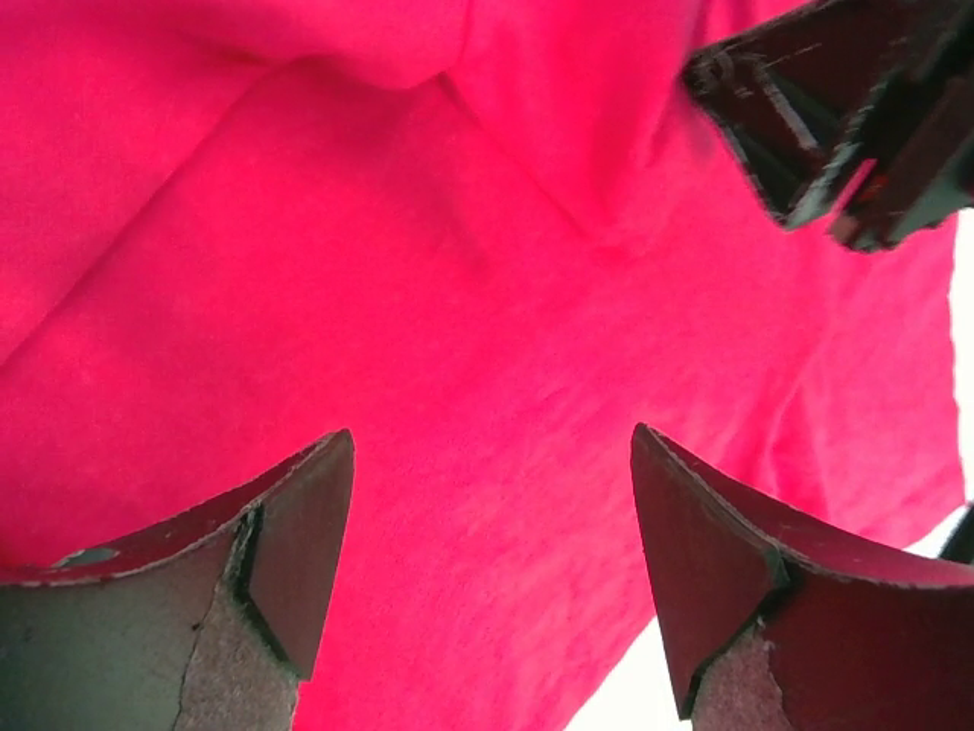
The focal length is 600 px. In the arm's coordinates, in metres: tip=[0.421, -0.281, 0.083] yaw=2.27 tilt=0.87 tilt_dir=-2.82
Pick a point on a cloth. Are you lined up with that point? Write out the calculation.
Cloth: pixel (451, 229)
Where the gripper would land if lowered straight down: (416, 407)
Offset right in the image ~ 0.012 m
Offset up in the image ~ 0.061 m
Image right, in the arm's axes = (cos(yaw), sin(yaw)) = (cos(2.27), sin(2.27)) = (-0.644, 0.765)
Image up, in the arm's axes = (-sin(yaw), cos(yaw)) = (-0.765, -0.644)
Move = offset right * image right + offset up * image up = 0.012 * (-0.644, 0.765) + 0.061 * (-0.765, -0.644) = (-0.054, -0.030) m
Goal = tip + move = (0.421, -0.281) + (-0.054, -0.030) = (0.367, -0.311) m
Length of the move = sqrt((-0.054)**2 + (-0.030)**2) = 0.062 m
Lined up (within 0.02 m)? 0.062 >= 0.02, so no
